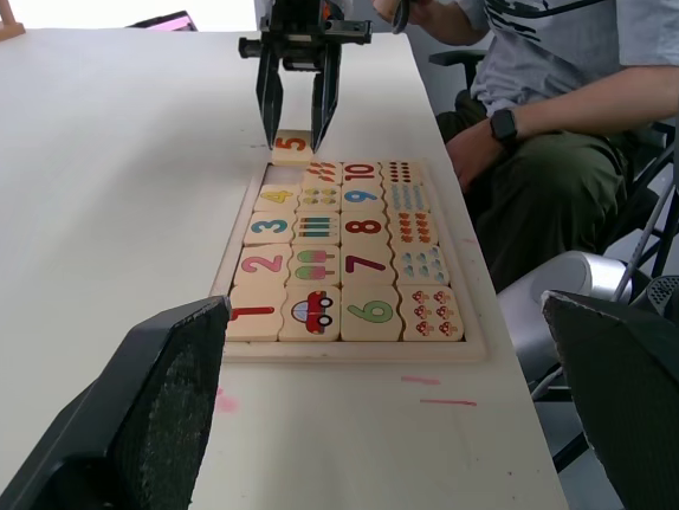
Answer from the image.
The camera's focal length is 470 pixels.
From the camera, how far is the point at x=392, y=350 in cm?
Approx. 21 cm
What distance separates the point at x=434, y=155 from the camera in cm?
Approx. 38 cm
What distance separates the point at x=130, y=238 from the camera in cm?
Approx. 28 cm
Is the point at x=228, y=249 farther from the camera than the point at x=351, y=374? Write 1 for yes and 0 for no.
1
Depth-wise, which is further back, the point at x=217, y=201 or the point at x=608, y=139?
The point at x=608, y=139
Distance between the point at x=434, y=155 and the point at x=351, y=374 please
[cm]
Approx. 23 cm
